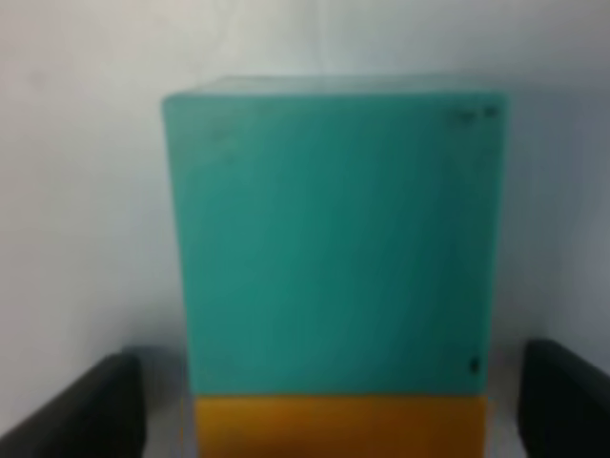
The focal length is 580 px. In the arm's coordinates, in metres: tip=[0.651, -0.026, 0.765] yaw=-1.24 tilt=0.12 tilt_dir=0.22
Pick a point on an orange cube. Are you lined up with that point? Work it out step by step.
Orange cube: at (337, 427)
Where the gripper would land: (319, 374)
Error right in the picture ≈ 0.001 m
Error up in the picture ≈ 0.007 m, after correcting for the viewing angle (in raw pixels, the point is below the landing spot)
Picture right, in the arm's axes = (cos(yaw), sin(yaw)) = (cos(-1.24), sin(-1.24)) = (0.325, -0.946)
Picture up, in the arm's axes = (-sin(yaw), cos(yaw)) = (0.946, 0.325)
Move = error right × picture right + error up × picture up = 0.001 × (0.325, -0.946) + 0.007 × (0.946, 0.325) = (0.007, 0.001) m
New position = tip + move = (0.651, -0.026) + (0.007, 0.001) = (0.658, -0.025) m
Distance to move = √(0.007² + 0.001²) = 0.007 m
Lined up (within 0.02 m)? 0.007 < 0.02, so yes
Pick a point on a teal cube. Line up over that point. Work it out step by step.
Teal cube: at (334, 239)
Where the gripper would land: (319, 374)
Error right in the picture ≈ 0.000 m
Error up in the picture ≈ 0.037 m
Picture right, in the arm's axes = (cos(yaw), sin(yaw)) = (cos(-1.24), sin(-1.24)) = (0.325, -0.946)
Picture up, in the arm's axes = (-sin(yaw), cos(yaw)) = (0.946, 0.325)
Move = error right × picture right + error up × picture up = 0.000 × (0.325, -0.946) + 0.037 × (0.946, 0.325) = (0.035, 0.012) m
New position = tip + move = (0.651, -0.026) + (0.035, 0.012) = (0.686, -0.014) m
Distance to move = √(0.035² + 0.012²) = 0.037 m
Lined up already (within 0.02 m)? 0.037 ≥ 0.02, so no
